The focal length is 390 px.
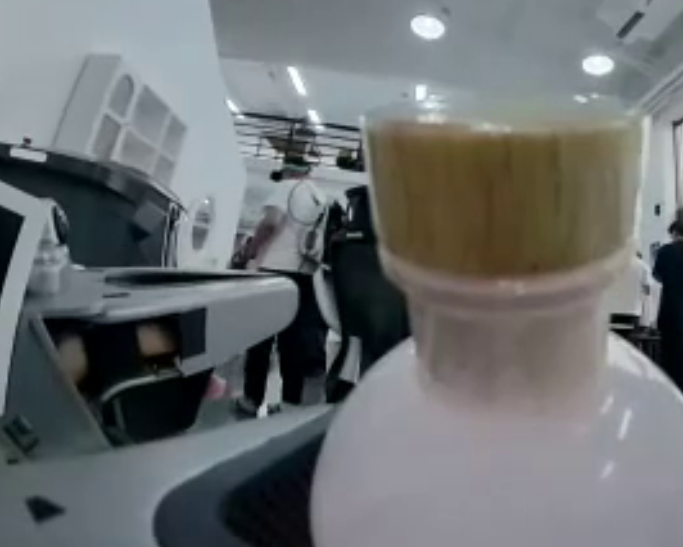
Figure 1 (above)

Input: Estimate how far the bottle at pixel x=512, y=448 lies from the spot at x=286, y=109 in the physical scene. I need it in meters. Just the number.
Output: 7.89
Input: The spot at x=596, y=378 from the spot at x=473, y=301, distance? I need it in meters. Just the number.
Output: 0.03
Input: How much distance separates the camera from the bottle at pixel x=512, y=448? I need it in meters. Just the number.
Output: 0.06
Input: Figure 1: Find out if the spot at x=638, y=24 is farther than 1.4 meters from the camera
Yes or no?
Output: Yes.
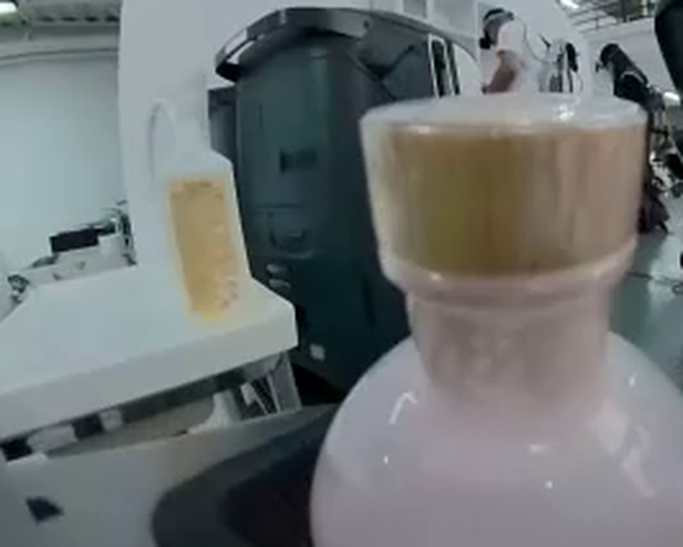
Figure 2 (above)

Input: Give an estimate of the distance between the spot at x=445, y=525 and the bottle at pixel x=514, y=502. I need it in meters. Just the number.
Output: 0.01
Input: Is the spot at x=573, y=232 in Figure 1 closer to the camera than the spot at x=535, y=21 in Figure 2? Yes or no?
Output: Yes.
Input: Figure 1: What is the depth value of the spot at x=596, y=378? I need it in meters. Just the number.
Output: 0.06
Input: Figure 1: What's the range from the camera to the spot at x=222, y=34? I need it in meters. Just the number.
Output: 6.64
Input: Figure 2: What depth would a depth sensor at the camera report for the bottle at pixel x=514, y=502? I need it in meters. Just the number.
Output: 0.05
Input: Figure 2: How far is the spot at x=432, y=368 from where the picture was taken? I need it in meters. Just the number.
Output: 0.06
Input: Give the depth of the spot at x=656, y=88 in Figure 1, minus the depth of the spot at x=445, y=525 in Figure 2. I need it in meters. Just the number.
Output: 3.99
